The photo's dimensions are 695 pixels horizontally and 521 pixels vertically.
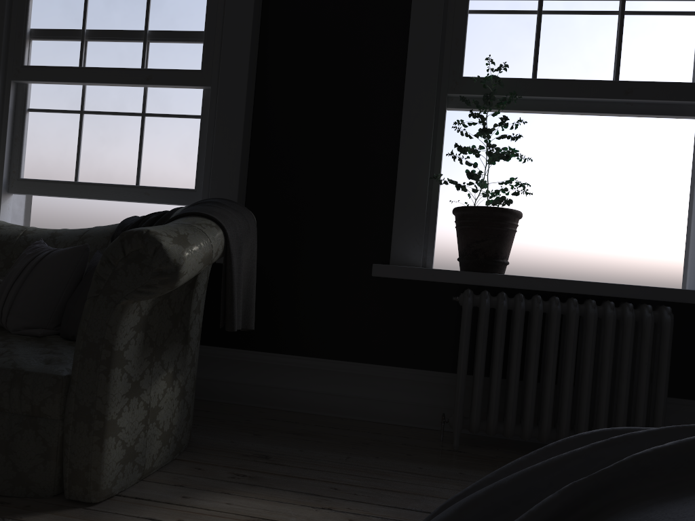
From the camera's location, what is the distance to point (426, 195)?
11.0ft

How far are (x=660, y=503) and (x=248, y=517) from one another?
1595 millimetres

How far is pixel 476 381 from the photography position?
3.07 meters

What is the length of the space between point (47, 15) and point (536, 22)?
9.94 feet

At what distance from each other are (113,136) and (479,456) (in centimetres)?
291

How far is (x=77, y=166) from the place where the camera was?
12.6 feet

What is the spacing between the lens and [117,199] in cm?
378

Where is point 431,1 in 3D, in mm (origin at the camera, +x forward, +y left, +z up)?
(3373, -474, 1519)

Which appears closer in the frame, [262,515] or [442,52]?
[262,515]

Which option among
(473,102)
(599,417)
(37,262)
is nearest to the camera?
(37,262)

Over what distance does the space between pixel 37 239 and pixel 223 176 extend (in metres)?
1.07

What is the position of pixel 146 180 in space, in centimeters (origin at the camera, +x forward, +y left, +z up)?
(378, 126, 58)

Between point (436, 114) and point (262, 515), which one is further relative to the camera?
point (436, 114)

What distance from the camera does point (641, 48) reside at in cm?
323

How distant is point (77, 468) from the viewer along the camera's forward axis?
79.6 inches

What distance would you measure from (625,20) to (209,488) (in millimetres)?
3122

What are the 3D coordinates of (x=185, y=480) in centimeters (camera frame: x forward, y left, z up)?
(232, 62, -80)

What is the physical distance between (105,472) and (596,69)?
306cm

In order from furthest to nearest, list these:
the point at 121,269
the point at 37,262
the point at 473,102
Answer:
the point at 473,102 > the point at 37,262 > the point at 121,269

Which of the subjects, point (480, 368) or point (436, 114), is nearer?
point (480, 368)

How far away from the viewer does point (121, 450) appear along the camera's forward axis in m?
2.11

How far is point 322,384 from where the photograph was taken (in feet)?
11.7

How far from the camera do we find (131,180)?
380cm
